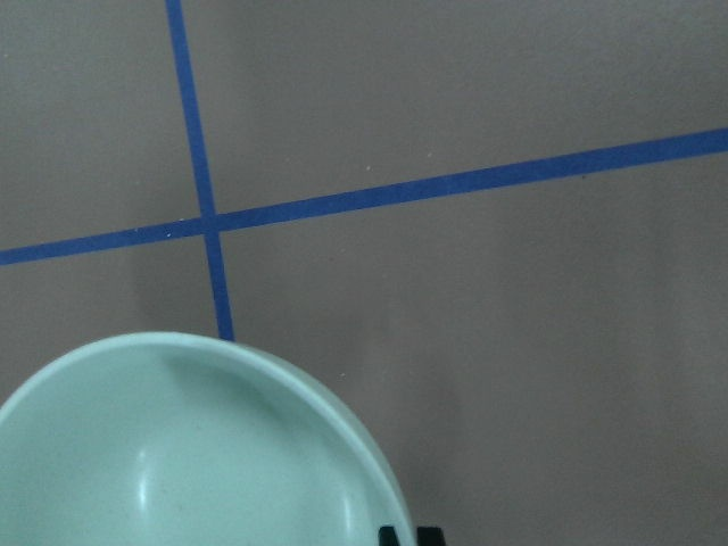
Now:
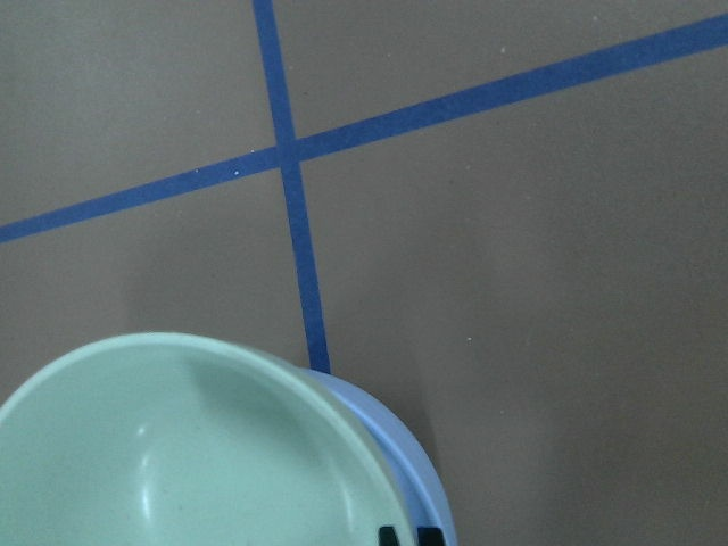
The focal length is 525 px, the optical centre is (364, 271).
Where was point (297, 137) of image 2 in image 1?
[217, 212]
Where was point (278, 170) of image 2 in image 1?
[201, 236]
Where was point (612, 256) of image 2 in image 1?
[436, 322]
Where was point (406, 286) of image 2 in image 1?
[297, 333]
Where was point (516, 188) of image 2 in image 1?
[375, 268]
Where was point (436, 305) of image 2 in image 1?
[318, 348]
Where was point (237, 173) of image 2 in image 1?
[169, 235]
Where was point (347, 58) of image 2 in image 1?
[257, 157]
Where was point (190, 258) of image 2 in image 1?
[130, 299]
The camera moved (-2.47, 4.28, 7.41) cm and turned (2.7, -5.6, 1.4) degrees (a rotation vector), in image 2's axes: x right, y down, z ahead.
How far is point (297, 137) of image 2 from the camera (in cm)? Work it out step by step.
Match in image 1: (217, 212)
Lens distortion: small
Corrected for the turn = (217, 212) rotated by (-2.7, 5.6, -1.4) degrees = (270, 241)
Parallax in y = 241 - 137 = 104 px
Pixels from centre = 241 - 271 = -30 px
Depth = (focal length · move down - pixels from centre · move ahead) / parallax = (525 · 4.28 - (-30) · 7.41) / 104 = (2247 - (-222.3)) / 104 = 2469.3 / 104 = 23.7 cm
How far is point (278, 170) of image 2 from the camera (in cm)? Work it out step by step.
Match in image 1: (201, 236)
Lens distortion: small
Corrected for the turn = (201, 236) rotated by (-2.7, 5.6, -1.4) degrees = (256, 265)
Parallax in y = 265 - 170 = 95 px
Pixels from centre = 265 - 271 = -6 px
Depth = (focal length · move down - pixels from centre · move ahead) / parallax = (525 · 4.28 - (-6) · 7.41) / 95 = (2247 - (-44.46)) / 95 = 2291.46 / 95 = 24.1 cm
